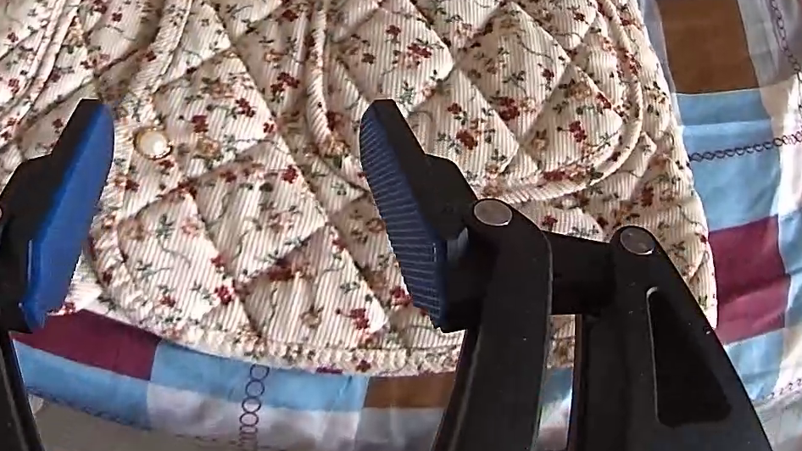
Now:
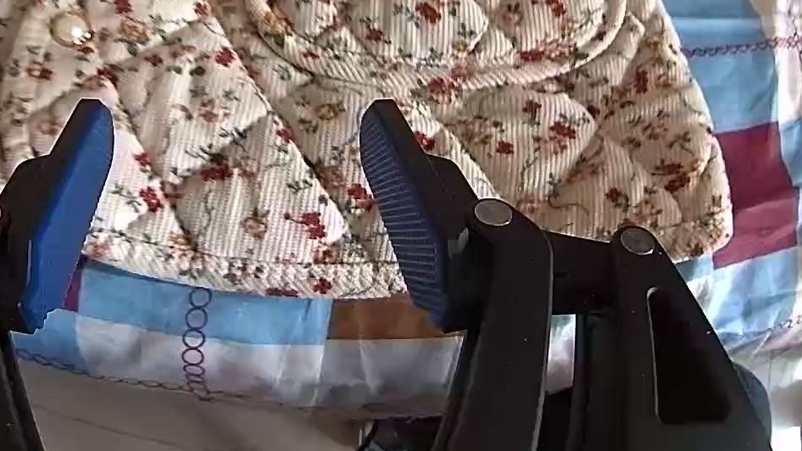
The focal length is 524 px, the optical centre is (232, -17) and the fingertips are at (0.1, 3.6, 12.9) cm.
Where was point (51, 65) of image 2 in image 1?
[136, 177]
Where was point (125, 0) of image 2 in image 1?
[202, 119]
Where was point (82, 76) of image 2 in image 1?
[165, 189]
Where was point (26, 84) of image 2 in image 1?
[115, 194]
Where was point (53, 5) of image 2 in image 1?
[135, 120]
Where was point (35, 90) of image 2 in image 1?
[122, 199]
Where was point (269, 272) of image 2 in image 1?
[320, 355]
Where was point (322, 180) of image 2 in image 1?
[369, 281]
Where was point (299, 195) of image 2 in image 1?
[349, 294]
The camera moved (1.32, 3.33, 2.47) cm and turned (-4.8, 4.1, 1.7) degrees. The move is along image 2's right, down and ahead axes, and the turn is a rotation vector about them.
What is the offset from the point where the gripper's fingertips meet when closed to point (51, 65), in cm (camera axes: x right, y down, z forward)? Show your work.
In image 1: (136, 177)
Lens distortion: too large to triangulate
Depth by eye ≈ 17.4 cm
Right of the camera ≈ -6.3 cm
Down from the camera ≈ 2.9 cm
Offset = (right, down, depth) - fingertips = (-6.3, 2.9, 17.4) - (0.1, 3.6, 12.9) = (-6.4, -0.7, 4.5) cm
Is that point where the fingertips would close? no
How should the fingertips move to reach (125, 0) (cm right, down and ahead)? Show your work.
In image 1: (202, 119)
Lens distortion: small
Without the rotation = (202, 119) rotated by (4.8, -4.1, -1.7) degrees = (168, 75)
Shift in y = 75 - 0 = 75 px
Pixels from centre = 75 - (-17) = 92 px
Depth = (focal length × move down - pixels from centre × move ahead) / shift = (524 × 3.33 - 92 × 2.47) / 75 = (1744.92 - 227.24) / 75 = 1517.68 / 75 = 20.2 cm
Right of the camera = (x - centre x) × depth / focal length = (125 - 232) × 20.2 / 524 = -4.1 cm
Down from the camera = (y - centre y) × depth / focal length = (0 - (-17)) × 20.2 / 524 = 0.7 cm
Offset = (right, down, depth) - fingertips = (-4.1, 0.7, 20.2) - (0.1, 3.6, 12.9) = (-4.2, -2.9, 7.3) cm
Is that point where the fingertips would close? no
